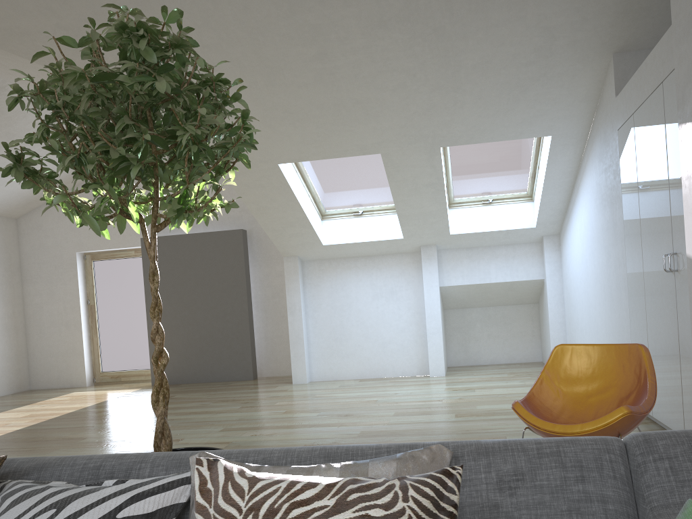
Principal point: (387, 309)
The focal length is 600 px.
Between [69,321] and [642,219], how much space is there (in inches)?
345

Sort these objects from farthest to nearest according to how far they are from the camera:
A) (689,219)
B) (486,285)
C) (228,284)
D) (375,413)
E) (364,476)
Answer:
(228,284) → (486,285) → (375,413) → (689,219) → (364,476)

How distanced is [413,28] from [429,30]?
0.41 feet

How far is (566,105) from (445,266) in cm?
305

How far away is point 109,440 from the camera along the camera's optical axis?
205 inches

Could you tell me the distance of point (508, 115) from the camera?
5.39 meters

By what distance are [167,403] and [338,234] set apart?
5.86m

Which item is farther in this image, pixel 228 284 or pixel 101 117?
pixel 228 284

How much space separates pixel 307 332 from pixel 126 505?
6.89 metres

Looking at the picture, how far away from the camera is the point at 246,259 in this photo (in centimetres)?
894

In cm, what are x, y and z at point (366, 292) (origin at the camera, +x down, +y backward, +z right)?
(-23, -809, -28)

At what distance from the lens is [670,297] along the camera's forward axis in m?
3.75

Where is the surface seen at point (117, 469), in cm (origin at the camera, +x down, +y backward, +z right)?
(41, -153, -69)

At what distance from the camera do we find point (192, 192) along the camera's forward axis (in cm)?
183

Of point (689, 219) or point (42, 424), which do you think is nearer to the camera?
point (689, 219)

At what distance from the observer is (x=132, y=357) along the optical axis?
9689 millimetres

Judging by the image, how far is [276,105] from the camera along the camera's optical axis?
5204 millimetres

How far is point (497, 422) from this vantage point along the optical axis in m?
4.83

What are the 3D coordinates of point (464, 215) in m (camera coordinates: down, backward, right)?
(-1.17, -7.51, 0.96)

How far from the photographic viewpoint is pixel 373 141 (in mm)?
5713

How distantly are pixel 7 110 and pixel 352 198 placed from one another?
410 cm

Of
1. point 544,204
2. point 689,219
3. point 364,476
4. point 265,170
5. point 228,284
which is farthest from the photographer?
point 228,284

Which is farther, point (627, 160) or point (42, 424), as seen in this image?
point (42, 424)
